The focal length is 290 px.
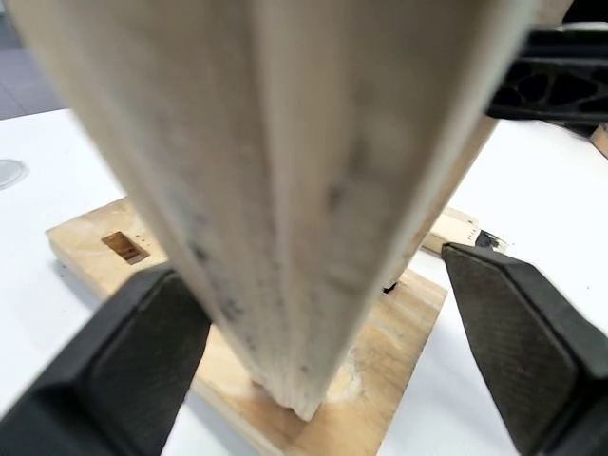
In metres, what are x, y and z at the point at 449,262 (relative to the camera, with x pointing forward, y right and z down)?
(0.092, 0.044, 0.006)

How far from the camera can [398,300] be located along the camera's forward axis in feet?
0.567

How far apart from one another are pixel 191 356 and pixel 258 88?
2.46 inches

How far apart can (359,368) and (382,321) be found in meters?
0.032

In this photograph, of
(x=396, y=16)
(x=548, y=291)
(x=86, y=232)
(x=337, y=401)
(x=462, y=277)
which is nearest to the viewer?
(x=396, y=16)

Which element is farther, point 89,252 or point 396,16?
point 89,252

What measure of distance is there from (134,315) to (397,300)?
0.478 feet

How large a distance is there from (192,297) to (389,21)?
2.64 inches

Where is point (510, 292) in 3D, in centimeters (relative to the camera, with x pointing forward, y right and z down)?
(6.3, 4.3, 1.1)

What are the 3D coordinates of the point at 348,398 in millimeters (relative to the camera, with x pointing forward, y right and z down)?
(127, 15, 69)

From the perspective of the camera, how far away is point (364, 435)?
11.8 cm

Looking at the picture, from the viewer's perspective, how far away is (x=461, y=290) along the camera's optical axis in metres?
0.087

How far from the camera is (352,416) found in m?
0.122

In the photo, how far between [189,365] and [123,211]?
176 mm

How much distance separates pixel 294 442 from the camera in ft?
0.368

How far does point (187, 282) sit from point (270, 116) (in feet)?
0.148

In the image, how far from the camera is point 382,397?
13.0cm

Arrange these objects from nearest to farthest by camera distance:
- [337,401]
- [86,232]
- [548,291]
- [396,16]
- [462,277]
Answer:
[396,16] < [548,291] < [462,277] < [337,401] < [86,232]

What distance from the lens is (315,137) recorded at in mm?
43

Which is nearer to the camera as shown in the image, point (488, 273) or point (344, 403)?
point (488, 273)

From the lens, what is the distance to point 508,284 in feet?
0.211

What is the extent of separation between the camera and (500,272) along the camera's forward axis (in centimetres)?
6.7

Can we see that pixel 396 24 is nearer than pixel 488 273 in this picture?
Yes
